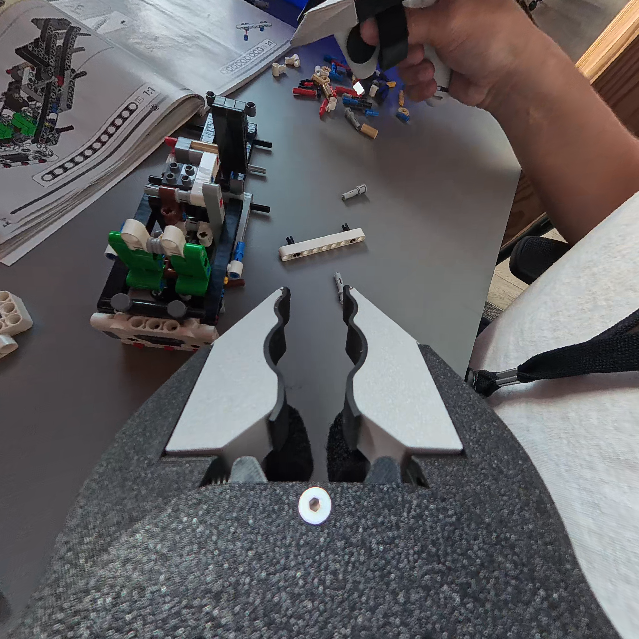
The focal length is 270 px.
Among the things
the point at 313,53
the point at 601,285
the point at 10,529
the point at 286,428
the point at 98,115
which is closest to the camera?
the point at 286,428

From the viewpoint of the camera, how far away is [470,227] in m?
0.251

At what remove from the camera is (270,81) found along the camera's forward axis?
0.274 m

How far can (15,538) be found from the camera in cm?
11.8

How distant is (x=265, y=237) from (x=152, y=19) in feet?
0.906

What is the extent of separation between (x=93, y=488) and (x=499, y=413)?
22.0cm

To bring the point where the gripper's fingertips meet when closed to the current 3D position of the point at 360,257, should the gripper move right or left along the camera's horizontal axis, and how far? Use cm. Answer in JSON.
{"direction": "right", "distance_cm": 3.2}

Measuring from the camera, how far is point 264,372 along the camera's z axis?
0.084 m

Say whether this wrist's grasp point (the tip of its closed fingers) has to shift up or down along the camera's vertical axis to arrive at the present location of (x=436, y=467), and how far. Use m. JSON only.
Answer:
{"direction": "down", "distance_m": 0.048}

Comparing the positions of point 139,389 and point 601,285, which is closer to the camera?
point 139,389

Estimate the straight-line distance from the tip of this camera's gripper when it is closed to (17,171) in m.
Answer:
0.220

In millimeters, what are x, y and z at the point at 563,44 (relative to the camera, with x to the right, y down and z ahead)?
(2219, -2507, 2441)

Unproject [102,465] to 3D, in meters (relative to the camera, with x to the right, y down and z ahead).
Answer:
(-0.049, 0.033, 0.061)

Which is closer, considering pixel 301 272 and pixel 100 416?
pixel 100 416

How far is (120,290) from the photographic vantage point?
0.135m

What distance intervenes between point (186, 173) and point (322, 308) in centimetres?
11.4

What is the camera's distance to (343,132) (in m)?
0.266

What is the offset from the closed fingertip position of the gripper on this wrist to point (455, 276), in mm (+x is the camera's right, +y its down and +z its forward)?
(114, -22, 72)

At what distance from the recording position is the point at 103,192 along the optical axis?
0.190m

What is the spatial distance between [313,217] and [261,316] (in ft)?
0.450

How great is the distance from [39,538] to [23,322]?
0.105m

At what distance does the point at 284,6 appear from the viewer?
33.6cm

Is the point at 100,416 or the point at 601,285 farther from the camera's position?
the point at 601,285

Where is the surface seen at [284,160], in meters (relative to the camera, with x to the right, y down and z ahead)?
(-0.031, -0.141, 0.237)

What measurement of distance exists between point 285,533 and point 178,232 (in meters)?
0.120

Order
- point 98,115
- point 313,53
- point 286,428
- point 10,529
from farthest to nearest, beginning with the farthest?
1. point 313,53
2. point 98,115
3. point 10,529
4. point 286,428

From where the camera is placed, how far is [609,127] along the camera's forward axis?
235 mm
